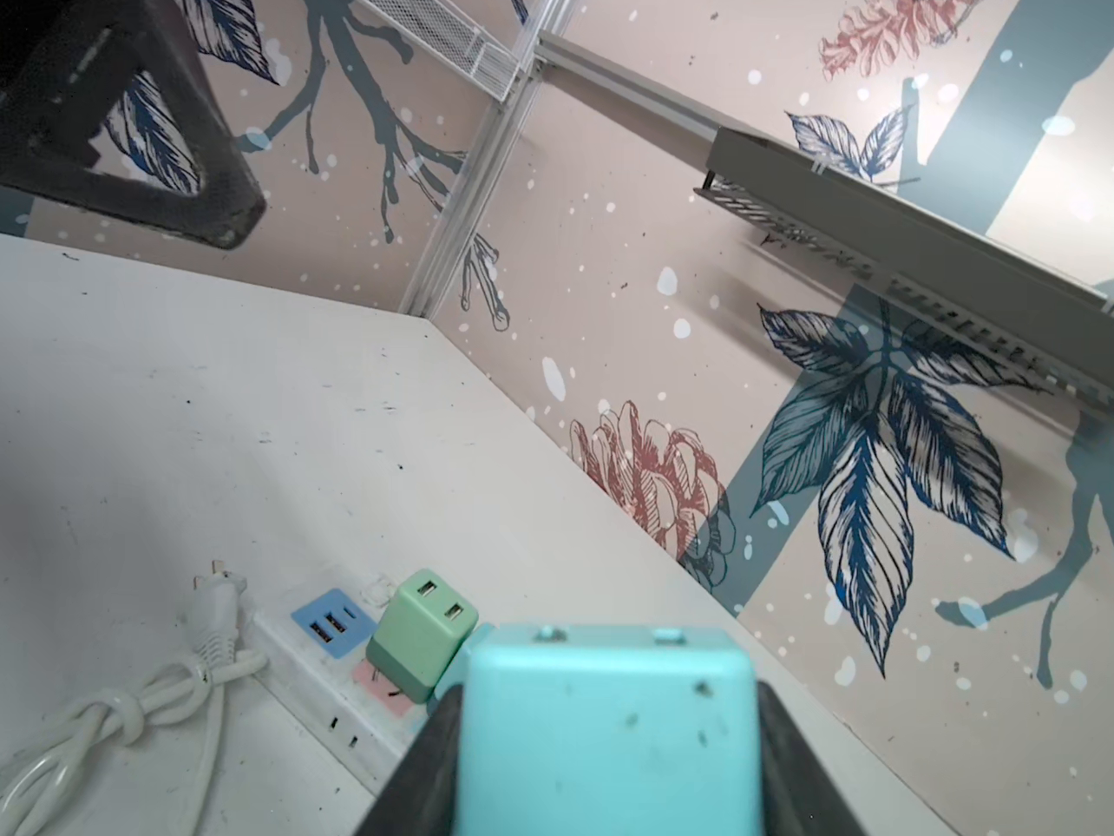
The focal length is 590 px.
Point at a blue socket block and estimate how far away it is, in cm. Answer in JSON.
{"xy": [336, 622], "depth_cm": 31.2}
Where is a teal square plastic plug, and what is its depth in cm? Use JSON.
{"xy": [429, 619], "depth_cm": 28.7}
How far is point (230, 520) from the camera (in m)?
0.371
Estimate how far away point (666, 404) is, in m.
0.732
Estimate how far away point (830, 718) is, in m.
0.552
